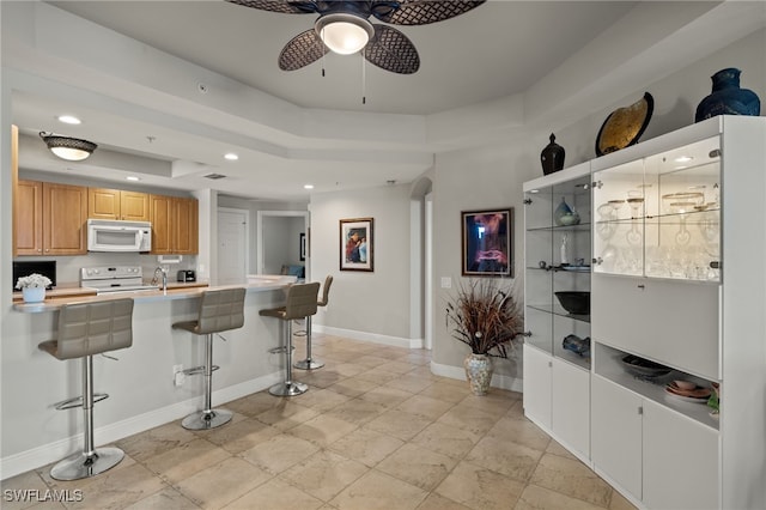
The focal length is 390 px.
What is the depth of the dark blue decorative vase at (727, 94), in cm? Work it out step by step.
Opposite edges: (696, 108), (761, 108)
Actual size: about 32.2 cm
Apparent size = 761 - 696 = 65 px
Distance = focal length * actual size / apparent size = 390 * 32.2 / 65 = 193.2 cm
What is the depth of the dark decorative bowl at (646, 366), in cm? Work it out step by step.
Opposite edges: (622, 357), (668, 373)
Actual size: about 31.3 cm
Apparent size = sqrt((668 - 622)^2 + (373 - 357)^2) = 49 px
Distance = focal length * actual size / apparent size = 390 * 31.3 / 49 = 249.1 cm
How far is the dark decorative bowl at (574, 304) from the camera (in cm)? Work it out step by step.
Opposite edges: (555, 295), (590, 295)
Actual size: about 27.0 cm
Apparent size = 590 - 555 = 35 px
Distance = focal length * actual size / apparent size = 390 * 27.0 / 35 = 300.9 cm
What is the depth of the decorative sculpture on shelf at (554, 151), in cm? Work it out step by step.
Opposite edges: (552, 132), (552, 173)
Actual size: about 34.2 cm
Apparent size = 173 - 132 = 41 px
Distance = focal length * actual size / apparent size = 390 * 34.2 / 41 = 325.3 cm
